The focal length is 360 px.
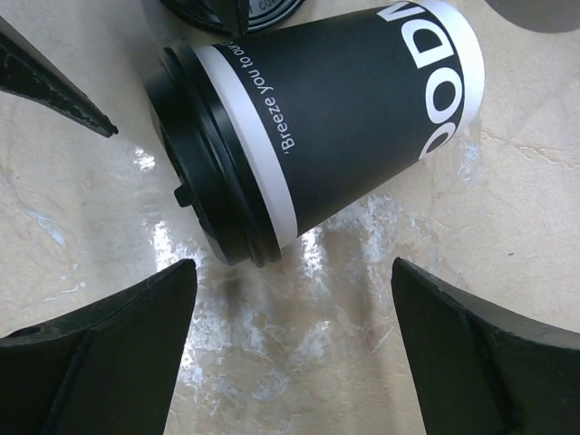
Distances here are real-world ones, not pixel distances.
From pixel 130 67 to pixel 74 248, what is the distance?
0.097 meters

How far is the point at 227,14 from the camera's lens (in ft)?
0.457

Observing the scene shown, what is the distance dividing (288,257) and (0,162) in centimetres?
15.3

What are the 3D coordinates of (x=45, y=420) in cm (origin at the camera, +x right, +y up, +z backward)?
(-4.5, -3.6, -6.4)

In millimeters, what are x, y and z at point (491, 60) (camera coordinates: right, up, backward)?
(109, 91, -197)

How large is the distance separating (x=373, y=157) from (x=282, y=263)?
86 millimetres

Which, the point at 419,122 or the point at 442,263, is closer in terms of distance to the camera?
the point at 419,122

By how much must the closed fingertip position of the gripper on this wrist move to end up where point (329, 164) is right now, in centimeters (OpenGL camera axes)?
(1.2, 3.7, 3.2)

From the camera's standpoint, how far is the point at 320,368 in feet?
0.637

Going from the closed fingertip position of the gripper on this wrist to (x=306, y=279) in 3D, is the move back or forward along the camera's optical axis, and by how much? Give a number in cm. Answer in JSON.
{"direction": "forward", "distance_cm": 4.3}

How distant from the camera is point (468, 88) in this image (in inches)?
5.28

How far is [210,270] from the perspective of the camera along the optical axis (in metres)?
0.187

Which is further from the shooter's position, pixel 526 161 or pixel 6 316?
pixel 526 161

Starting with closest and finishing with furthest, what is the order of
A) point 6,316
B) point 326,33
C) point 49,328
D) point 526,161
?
1. point 49,328
2. point 326,33
3. point 6,316
4. point 526,161

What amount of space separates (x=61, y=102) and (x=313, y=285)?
0.448ft

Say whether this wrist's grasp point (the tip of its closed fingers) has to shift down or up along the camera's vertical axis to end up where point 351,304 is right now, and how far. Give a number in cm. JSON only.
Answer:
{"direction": "down", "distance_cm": 2.6}

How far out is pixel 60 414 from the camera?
0.066m

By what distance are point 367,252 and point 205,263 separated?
0.285 ft

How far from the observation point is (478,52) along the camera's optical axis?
13.2cm

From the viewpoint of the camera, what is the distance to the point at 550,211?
20.3cm

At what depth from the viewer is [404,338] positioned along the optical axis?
0.132 meters

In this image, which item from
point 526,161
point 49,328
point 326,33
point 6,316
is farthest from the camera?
point 526,161

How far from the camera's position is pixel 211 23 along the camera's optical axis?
6.72 inches

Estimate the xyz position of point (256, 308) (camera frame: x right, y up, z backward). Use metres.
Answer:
(-0.021, -0.046, -0.190)

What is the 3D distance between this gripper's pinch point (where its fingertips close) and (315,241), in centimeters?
4.5

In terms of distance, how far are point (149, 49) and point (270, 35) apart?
0.096 metres
